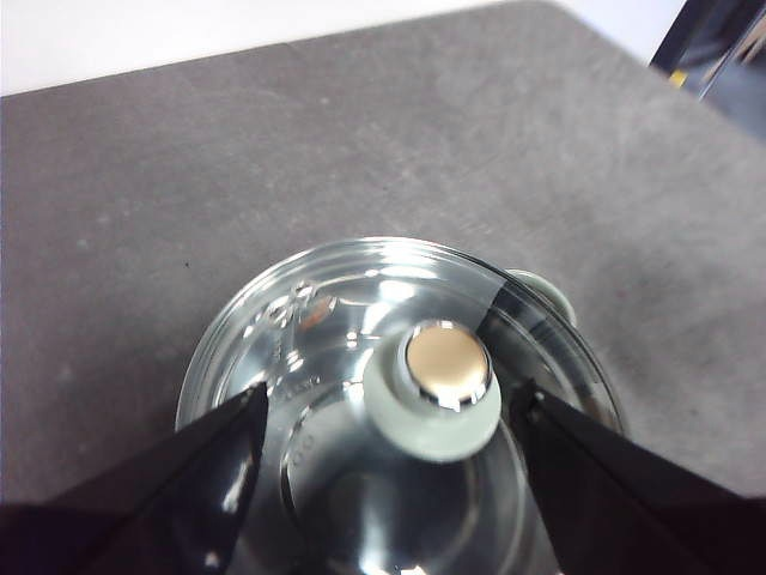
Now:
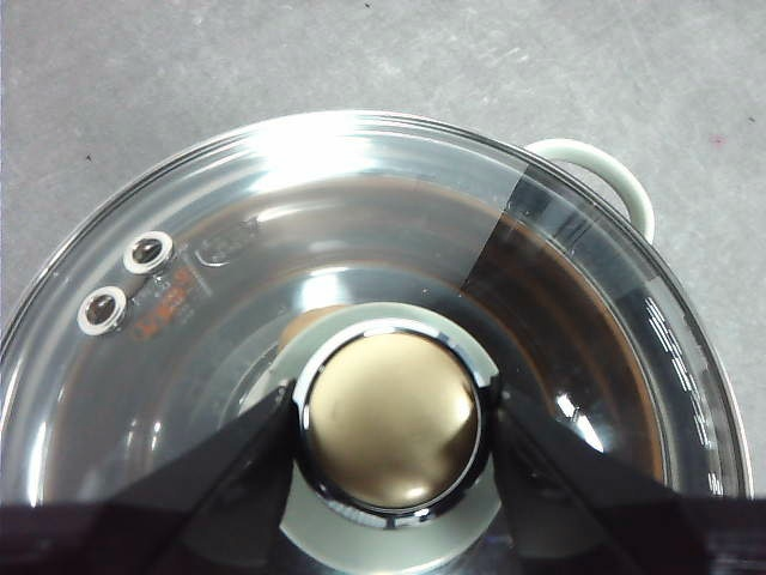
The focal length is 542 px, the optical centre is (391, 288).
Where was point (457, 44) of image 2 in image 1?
[445, 218]
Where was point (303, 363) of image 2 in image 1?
[400, 347]
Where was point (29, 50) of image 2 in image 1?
[146, 190]
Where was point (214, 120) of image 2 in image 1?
[278, 249]
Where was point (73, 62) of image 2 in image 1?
[179, 202]
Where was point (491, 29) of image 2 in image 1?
[468, 211]
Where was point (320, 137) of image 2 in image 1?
[386, 252]
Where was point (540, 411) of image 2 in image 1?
on the gripper
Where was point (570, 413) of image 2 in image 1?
hidden
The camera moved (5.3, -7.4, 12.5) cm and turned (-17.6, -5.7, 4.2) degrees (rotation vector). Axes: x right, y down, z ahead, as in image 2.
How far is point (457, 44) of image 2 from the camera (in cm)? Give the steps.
Match in image 1: (445, 218)
Lens distortion: small
With the camera's turn undone = (445, 218) rotated by (17.6, 5.7, -4.2) degrees = (496, 27)
Shift in x = 496 - 457 = 39 px
Pixels from centre = 496 - 391 = 105 px
Depth = (focal length × move right - pixels from centre × move ahead) / shift = (542 × 5.3 - 105 × 12.5) / 39 = (2872.6 - 1312.5) / 39 = 1560.1 / 39 = 40.0 cm
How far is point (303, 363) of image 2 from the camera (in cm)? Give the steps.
Match in image 1: (400, 347)
Lens distortion: small
With the camera's turn undone = (400, 347) rotated by (17.6, 5.7, -4.2) degrees = (453, 176)
Shift in y = 176 - 363 = -187 px
Pixels from centre = 176 - 288 = -112 px
Depth = (focal length × move down - pixels from centre × move ahead) / shift = (542 × (-7.4) - (-112) × 12.5) / (-187) = (-4010.8 - (-1400)) / (-187) = -2610.8 / (-187) = 14.0 cm
